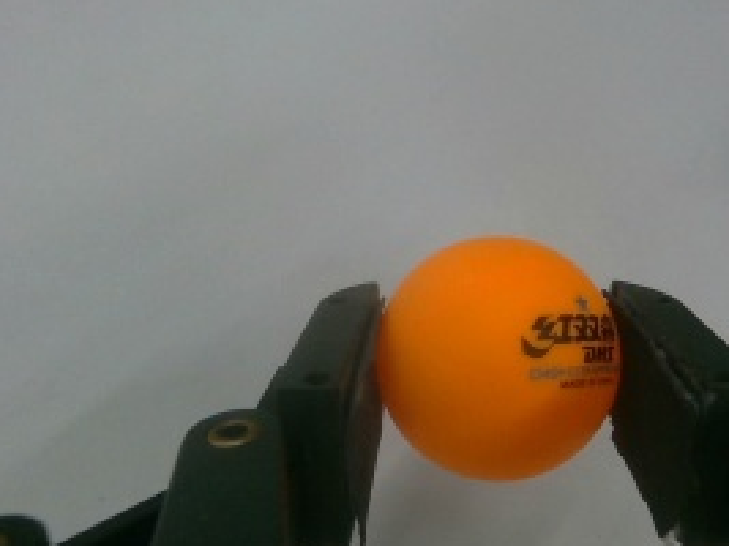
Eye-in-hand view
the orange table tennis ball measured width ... 3.2 centimetres
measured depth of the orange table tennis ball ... 7.0 centimetres
